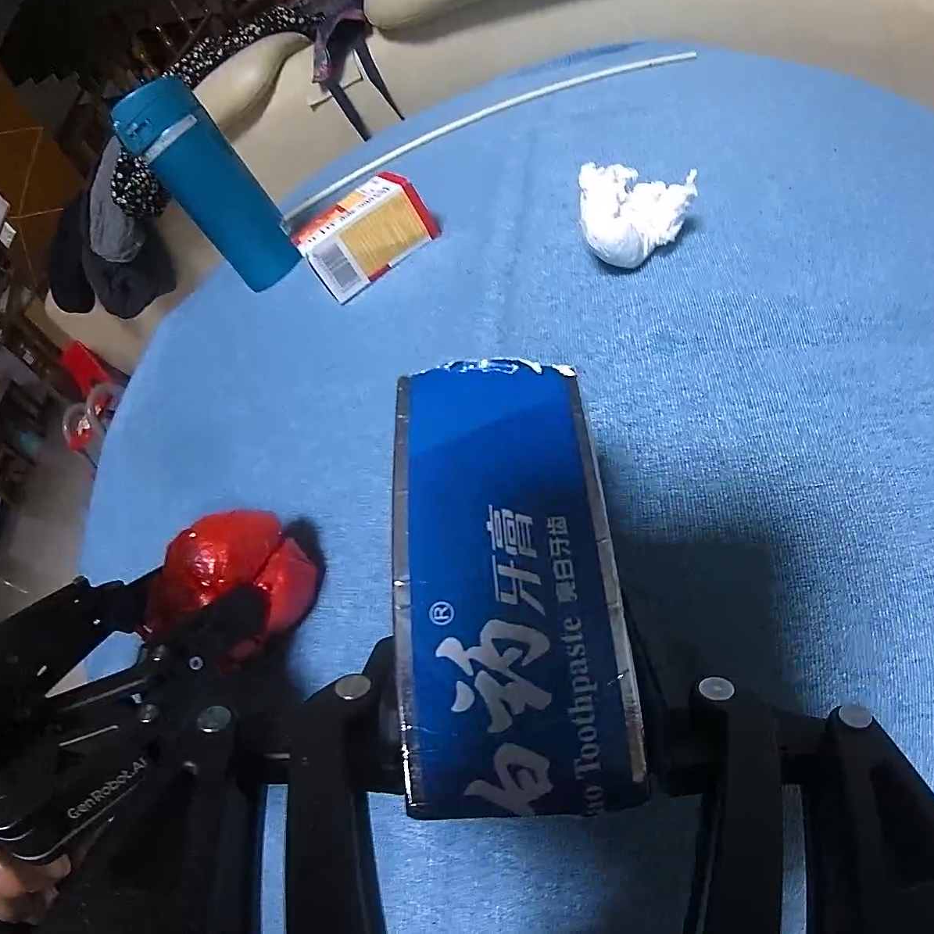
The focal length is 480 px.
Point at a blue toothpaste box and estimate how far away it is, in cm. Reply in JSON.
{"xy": [517, 681], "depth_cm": 7.6}
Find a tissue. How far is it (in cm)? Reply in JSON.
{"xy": [626, 219], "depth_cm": 19.4}
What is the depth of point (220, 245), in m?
0.314
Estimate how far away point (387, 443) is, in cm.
20.8
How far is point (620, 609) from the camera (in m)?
0.083
